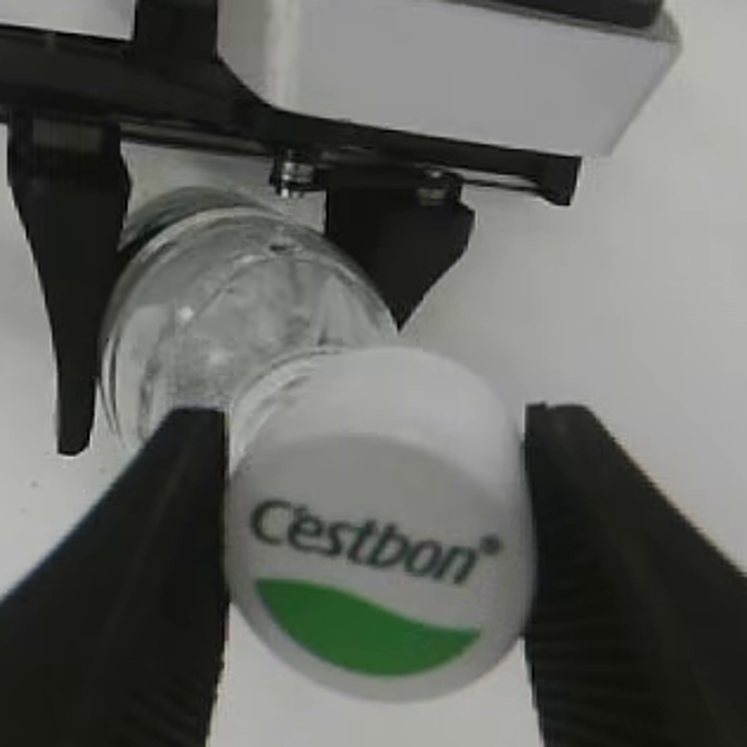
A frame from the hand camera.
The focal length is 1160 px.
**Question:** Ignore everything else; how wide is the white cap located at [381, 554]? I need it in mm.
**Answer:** About 29 millimeters, judging by the image.

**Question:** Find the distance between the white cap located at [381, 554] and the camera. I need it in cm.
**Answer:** It's about 11.1 centimeters away.

